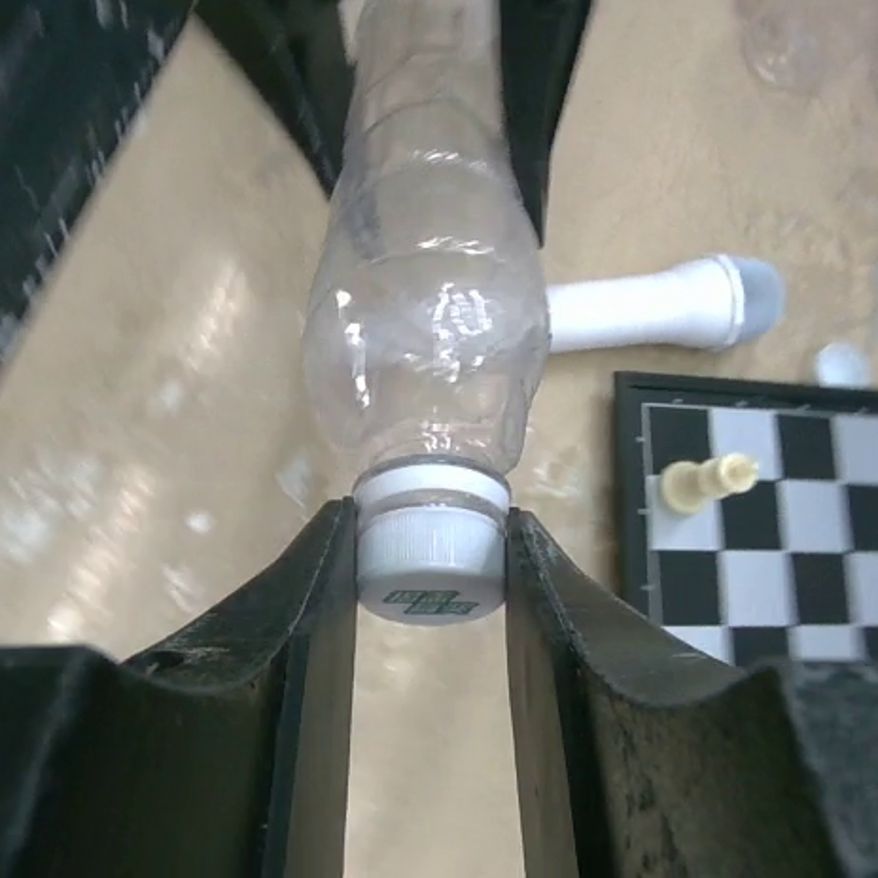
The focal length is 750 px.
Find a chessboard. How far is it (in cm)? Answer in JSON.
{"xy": [877, 542], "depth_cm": 37.4}
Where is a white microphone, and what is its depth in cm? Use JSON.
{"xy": [718, 301], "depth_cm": 35.8}
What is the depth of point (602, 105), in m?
0.421
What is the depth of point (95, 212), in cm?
35.3
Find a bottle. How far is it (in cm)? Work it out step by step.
Position in the image: (428, 305)
Endpoints: (314, 283), (548, 323)
Span in pixels = √((548 − 314)² + (323 − 283)²) = 237 px
True span ≈ 5.2 cm
Distance from the camera = focal length × true span / span in pixels = 750 × 5.2 / 237 = 16.5 cm
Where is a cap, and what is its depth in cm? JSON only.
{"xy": [432, 561], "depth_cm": 12.7}
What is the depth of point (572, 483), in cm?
37.1
